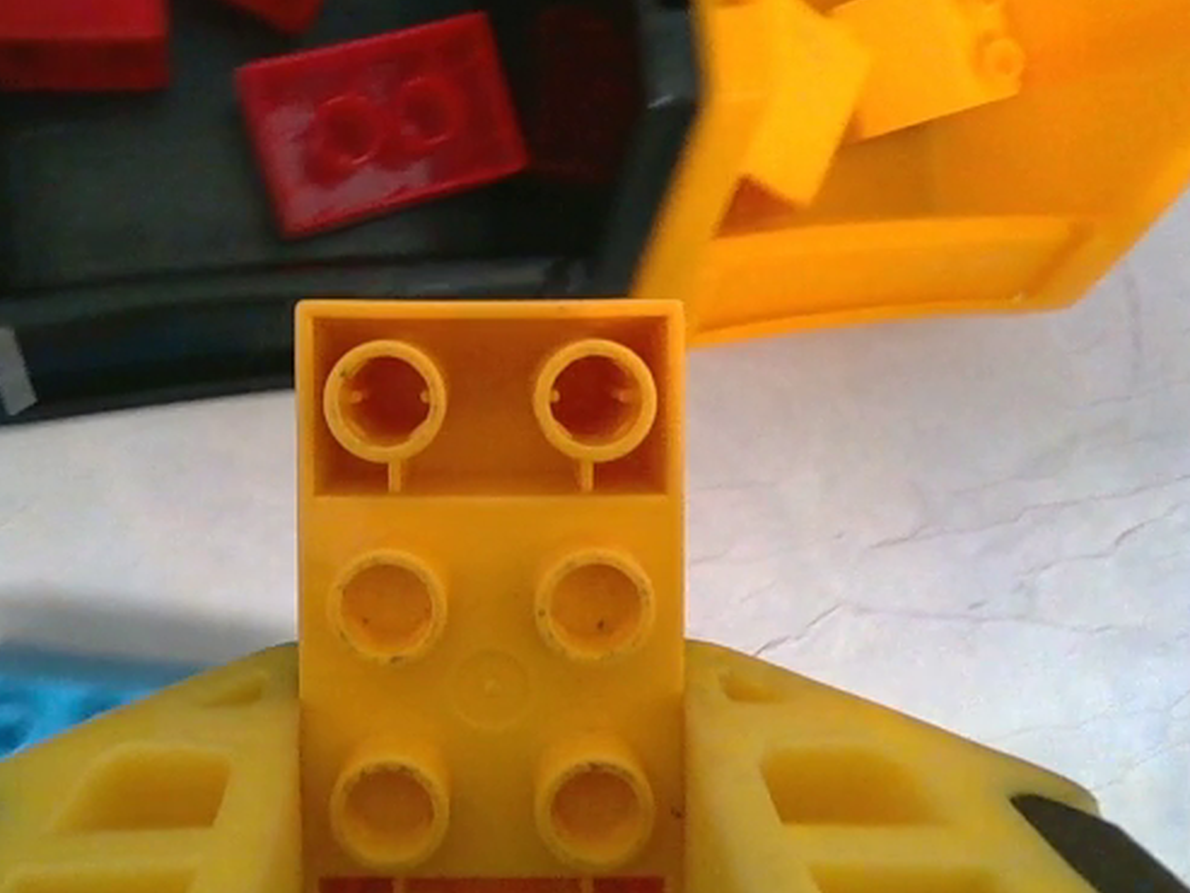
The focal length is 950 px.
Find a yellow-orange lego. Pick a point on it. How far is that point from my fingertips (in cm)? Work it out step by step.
Where the fingertips would meet: at (491, 699), depth ~ 9.3 cm
Yellow-orange lego: at (493, 573), depth ~ 7.4 cm
Ahead = object depth - fingertip depth = 7.4 - 9.3 = -1.9 cm
Right of the fingertips ~ 0.0 cm
Down from the fingertips ~ -1.7 cm
Total distance = sqrt(ahead**2 + right**2 + down**2) = sqrt((-1.9)**2 + 0.0**2 + (-1.7)**2) = 2.5 cm
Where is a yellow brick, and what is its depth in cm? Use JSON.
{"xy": [945, 49], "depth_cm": 21.1}
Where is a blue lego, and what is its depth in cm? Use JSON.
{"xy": [32, 693], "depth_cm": 16.9}
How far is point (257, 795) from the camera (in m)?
0.063
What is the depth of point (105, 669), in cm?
18.2
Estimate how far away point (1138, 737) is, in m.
0.267
